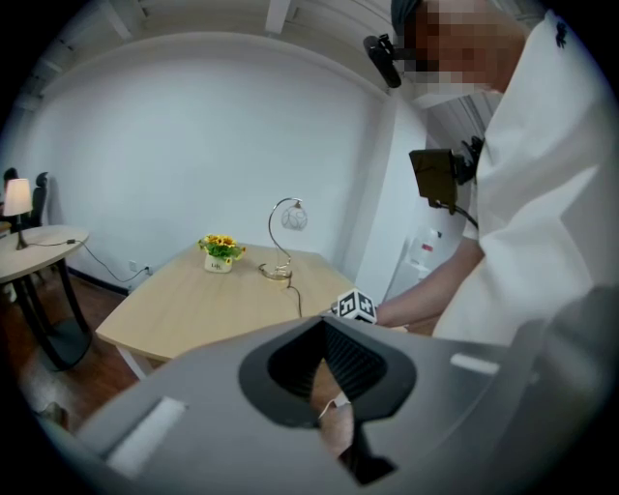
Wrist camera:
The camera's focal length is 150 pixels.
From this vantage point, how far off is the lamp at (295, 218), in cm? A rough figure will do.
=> About 66 centimetres.
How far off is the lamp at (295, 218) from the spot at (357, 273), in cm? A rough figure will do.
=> 84 centimetres
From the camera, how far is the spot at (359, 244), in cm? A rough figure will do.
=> It's about 128 centimetres away.
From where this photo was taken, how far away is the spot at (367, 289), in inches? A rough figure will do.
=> Looks like 53 inches.
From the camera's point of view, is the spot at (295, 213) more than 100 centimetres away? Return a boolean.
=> False
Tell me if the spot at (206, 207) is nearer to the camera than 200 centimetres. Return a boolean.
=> True
